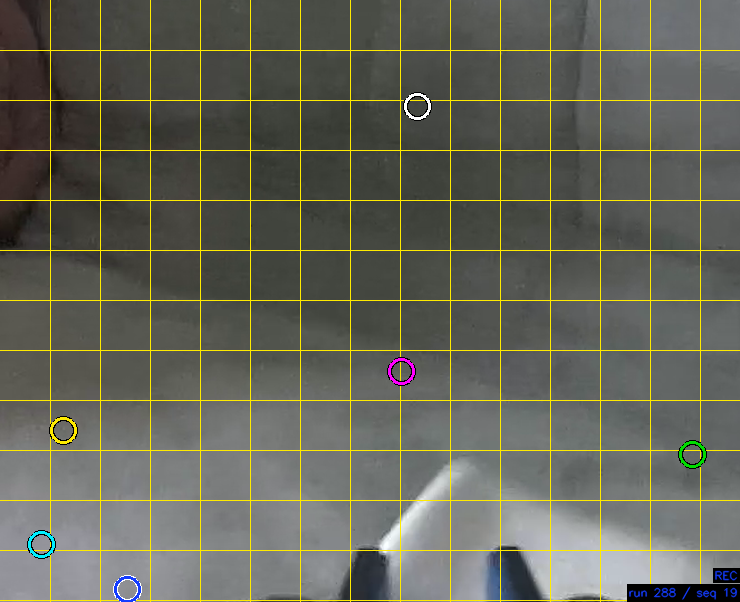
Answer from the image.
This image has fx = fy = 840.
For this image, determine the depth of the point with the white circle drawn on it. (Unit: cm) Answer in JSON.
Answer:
{"estimate_cm": 48.3}
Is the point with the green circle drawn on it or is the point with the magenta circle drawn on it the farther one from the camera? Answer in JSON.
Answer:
{"estimate": "point with the magenta circle drawn on it"}
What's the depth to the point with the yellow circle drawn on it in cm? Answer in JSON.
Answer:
{"estimate_cm": 41.9}
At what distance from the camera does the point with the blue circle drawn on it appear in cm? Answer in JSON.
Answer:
{"estimate_cm": 30.5}
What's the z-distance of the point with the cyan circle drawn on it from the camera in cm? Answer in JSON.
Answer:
{"estimate_cm": 33.3}
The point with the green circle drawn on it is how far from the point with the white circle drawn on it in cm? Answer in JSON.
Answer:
{"estimate_cm": 25.5}
